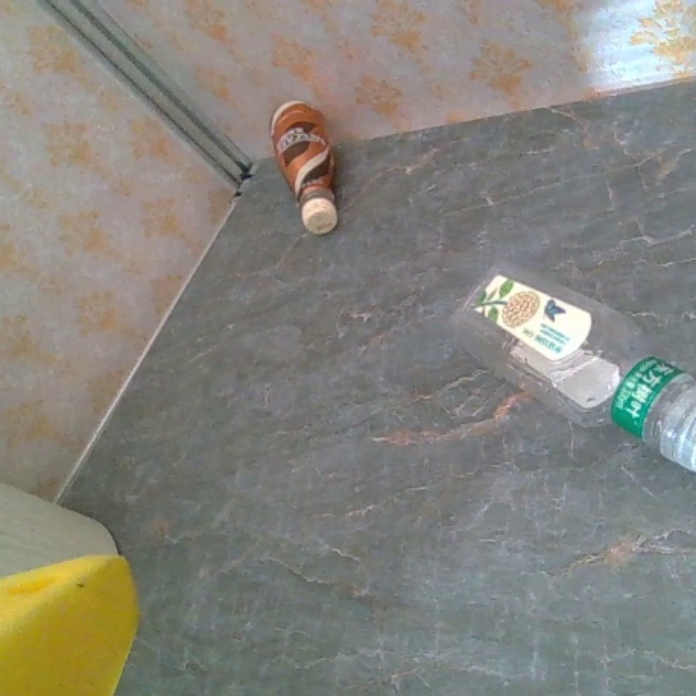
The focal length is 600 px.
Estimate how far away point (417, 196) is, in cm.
53.4
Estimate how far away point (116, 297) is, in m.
0.708
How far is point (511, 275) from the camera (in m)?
0.350
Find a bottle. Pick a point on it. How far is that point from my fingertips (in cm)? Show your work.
Where the fingertips would meet: pixel (430, 583), depth ≈ 9.3 cm
Bottle: pixel (566, 348), depth ≈ 30.4 cm
Ahead = object depth − fingertip depth = 30.4 − 9.3 = 21.1 cm
Right of the fingertips ≈ 7.0 cm
Down from the fingertips ≈ -4.1 cm
Distance = √(ahead² + right² + down²) = √(21.1² + 7.0² + (-4.1)²) = 22.6 cm
